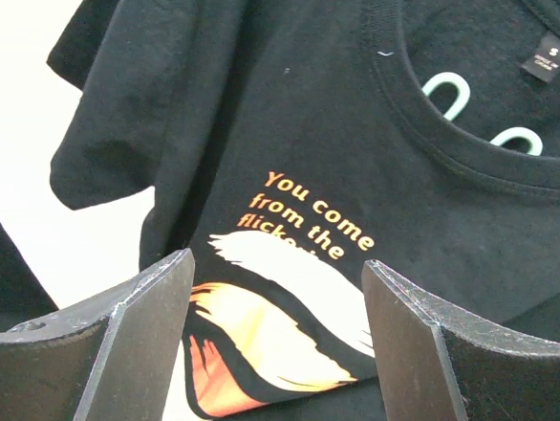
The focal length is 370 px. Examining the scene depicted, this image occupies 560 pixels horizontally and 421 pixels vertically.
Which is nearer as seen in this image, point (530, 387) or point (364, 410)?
point (530, 387)

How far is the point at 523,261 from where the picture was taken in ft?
0.646

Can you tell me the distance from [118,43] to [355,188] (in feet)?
0.537

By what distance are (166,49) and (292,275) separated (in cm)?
16.9

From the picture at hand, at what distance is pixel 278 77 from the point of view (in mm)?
215

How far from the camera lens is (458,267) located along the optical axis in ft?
0.698

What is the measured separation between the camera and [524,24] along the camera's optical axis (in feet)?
0.597

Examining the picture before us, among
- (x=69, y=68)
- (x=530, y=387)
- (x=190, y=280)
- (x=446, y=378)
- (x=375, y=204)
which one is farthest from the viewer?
(x=69, y=68)

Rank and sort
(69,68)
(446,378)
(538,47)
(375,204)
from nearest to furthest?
(446,378) < (538,47) < (375,204) < (69,68)

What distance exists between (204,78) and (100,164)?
98 millimetres

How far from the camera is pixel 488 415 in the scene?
0.061 meters

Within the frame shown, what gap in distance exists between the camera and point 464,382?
6.7 centimetres

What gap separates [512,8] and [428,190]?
9.7 centimetres

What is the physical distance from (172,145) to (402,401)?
204 mm

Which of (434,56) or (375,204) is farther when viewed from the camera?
(375,204)

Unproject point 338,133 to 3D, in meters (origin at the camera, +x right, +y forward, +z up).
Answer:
(0.034, 0.219, 0.045)

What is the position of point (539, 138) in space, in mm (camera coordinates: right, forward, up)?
(135, 193, 38)

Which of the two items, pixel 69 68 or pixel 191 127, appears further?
pixel 69 68

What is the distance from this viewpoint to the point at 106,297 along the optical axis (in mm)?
95

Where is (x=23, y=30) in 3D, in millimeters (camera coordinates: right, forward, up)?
(-321, 465, 225)

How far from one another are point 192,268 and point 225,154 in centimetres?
11.2

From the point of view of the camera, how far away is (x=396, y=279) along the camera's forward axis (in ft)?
0.378

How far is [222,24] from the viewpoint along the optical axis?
0.678 feet
